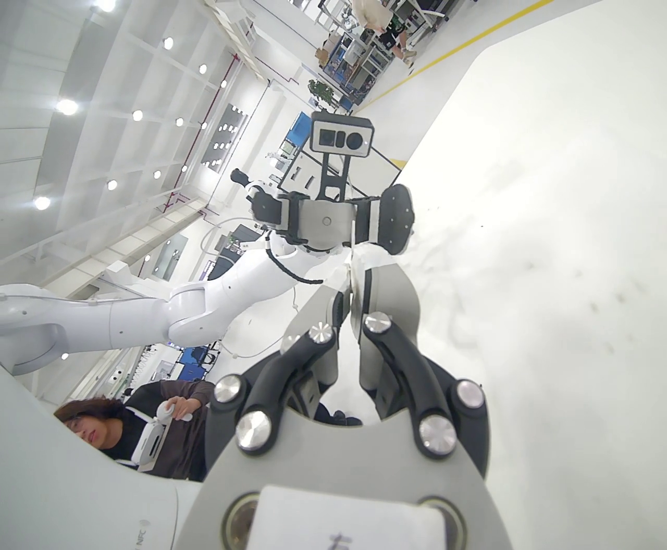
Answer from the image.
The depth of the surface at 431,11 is 3.3 m.
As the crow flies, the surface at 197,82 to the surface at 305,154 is 4.4 m.
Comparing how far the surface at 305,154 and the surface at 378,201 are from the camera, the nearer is the surface at 378,201.
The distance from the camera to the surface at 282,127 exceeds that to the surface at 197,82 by 1.0 m.
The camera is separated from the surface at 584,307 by 0.2 m.
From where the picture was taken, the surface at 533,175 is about 0.3 m away.
